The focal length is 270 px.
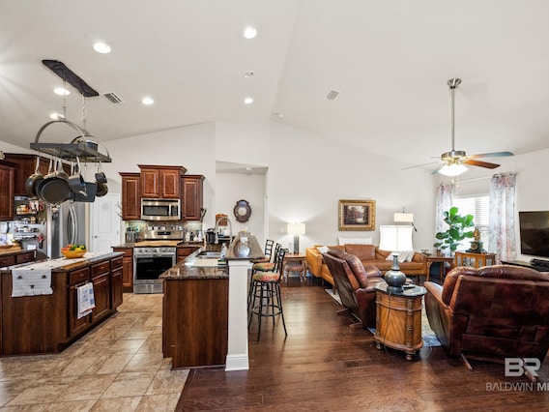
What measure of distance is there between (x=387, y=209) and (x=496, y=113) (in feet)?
11.5

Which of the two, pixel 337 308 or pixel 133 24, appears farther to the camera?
pixel 337 308

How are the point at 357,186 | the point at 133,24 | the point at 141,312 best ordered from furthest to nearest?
the point at 357,186, the point at 141,312, the point at 133,24

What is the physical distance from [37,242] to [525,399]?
680 cm

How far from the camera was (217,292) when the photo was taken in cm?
263

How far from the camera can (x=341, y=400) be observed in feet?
7.10

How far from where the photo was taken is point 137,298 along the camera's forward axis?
4778 mm

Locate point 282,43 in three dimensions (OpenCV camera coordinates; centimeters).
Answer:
(11, -212, 348)

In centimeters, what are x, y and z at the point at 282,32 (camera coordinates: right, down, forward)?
(10, -213, 328)

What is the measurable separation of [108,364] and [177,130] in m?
4.82

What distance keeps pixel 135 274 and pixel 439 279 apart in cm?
676

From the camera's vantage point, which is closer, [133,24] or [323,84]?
[133,24]

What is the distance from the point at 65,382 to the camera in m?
2.38

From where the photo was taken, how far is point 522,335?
2.53 metres

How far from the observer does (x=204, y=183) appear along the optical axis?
616cm

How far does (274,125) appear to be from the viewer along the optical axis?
22.1 feet

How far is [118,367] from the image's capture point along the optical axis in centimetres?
263

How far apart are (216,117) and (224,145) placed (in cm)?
65

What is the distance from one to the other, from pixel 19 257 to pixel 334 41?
18.5 feet

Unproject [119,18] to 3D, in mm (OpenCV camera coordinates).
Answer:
(-1474, -1780, 2567)

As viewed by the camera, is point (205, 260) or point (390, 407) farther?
point (205, 260)

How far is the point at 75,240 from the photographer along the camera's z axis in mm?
5944

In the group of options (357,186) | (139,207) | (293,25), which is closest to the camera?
(293,25)
